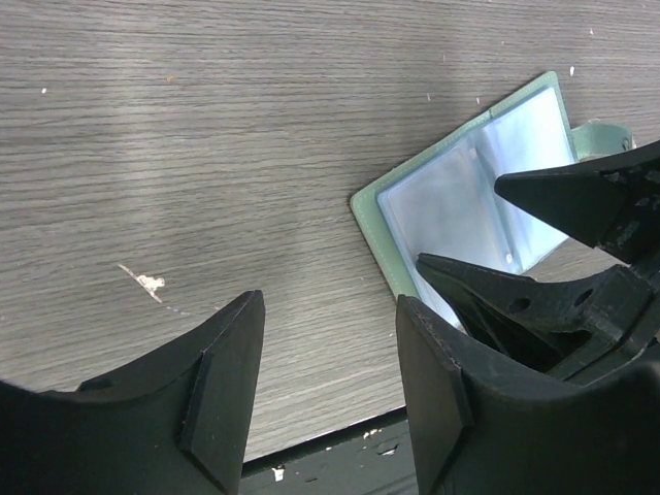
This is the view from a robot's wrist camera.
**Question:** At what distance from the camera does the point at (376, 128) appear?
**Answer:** Around 0.225 meters

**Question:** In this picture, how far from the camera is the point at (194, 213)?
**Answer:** Around 0.194 meters

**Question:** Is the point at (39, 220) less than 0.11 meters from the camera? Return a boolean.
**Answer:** False

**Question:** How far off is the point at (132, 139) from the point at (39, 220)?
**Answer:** Around 0.047 meters

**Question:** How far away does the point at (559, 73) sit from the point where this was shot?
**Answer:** Around 0.274 meters

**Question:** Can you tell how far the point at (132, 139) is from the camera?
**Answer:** Around 0.180 meters

